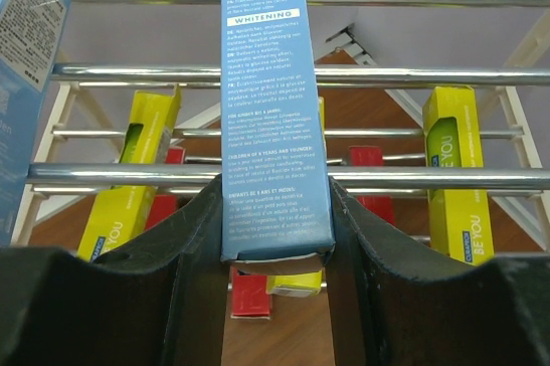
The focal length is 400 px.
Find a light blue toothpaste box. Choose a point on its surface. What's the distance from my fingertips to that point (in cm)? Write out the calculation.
Where the fingertips would meet: pixel (277, 184), depth ≈ 14.9 cm
Light blue toothpaste box: pixel (277, 225), depth ≈ 11.6 cm
Forward = object depth − fingertip depth = 11.6 − 14.9 = -3.3 cm
Right of the fingertips ≈ 0.0 cm
Down from the fingertips ≈ 0.8 cm
Total distance = √(forward² + right² + down²) = √((-3.3)² + 0.0² + 0.8²) = 3.4 cm
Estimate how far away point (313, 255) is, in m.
0.116
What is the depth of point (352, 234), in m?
0.090
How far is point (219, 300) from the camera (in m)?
0.108
